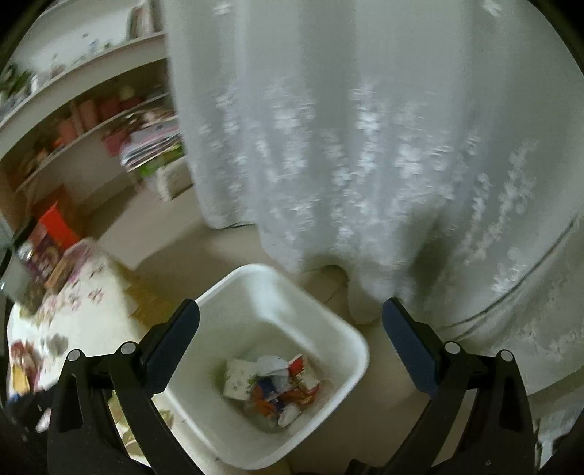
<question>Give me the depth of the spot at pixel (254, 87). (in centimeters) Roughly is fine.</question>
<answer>31</answer>
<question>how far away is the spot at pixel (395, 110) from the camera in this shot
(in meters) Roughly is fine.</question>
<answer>0.20</answer>
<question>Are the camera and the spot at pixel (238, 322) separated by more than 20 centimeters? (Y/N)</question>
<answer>Y</answer>
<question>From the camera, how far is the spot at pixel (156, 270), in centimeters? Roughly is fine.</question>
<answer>65</answer>
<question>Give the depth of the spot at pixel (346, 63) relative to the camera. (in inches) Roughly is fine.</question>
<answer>10</answer>
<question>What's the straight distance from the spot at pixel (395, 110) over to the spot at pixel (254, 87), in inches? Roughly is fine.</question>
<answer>9</answer>
